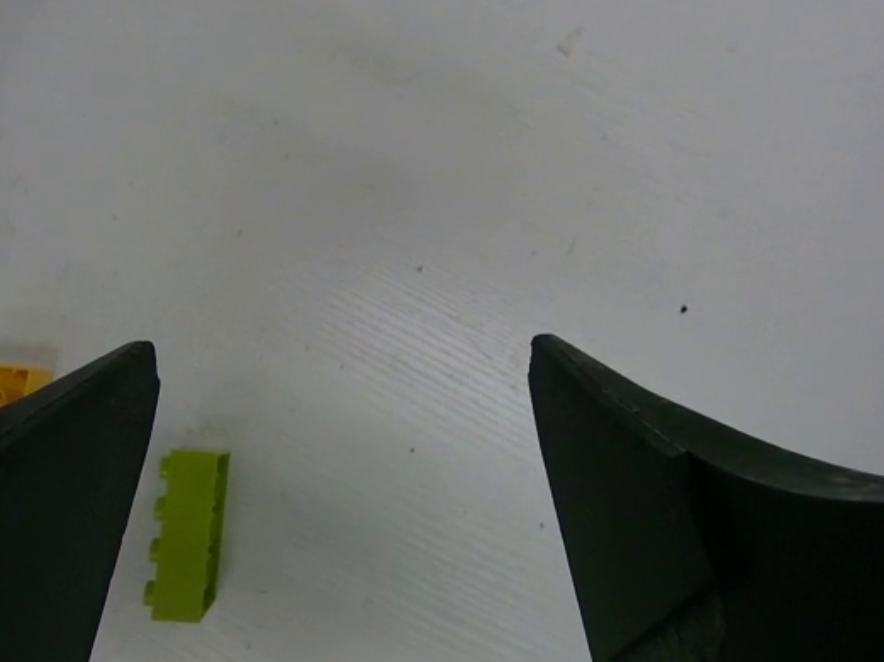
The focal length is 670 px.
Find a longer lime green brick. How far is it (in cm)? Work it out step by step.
Pixel: (189, 533)
Edges: (177, 621), (197, 451)
Span in pixels = √((197 − 177)² + (621 − 451)²) = 171 px
Real span ≈ 6.4 cm
Depth = focal length × real span ÷ span in pixels = 670 × 6.4 ÷ 171 = 25.1 cm
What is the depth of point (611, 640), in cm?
10.0
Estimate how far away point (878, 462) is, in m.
0.308
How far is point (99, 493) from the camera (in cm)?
11.5
